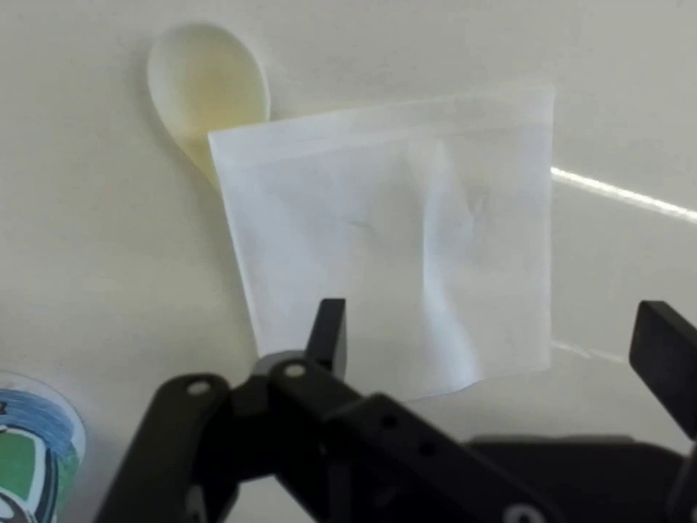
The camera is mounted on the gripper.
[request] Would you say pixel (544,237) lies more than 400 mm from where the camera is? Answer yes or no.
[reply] no
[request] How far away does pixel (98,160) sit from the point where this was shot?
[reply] 189 mm
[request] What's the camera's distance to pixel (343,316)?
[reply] 145 mm
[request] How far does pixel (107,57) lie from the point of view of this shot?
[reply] 178 mm
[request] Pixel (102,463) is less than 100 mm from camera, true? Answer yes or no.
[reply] no
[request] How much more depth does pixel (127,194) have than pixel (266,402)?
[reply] 80 mm
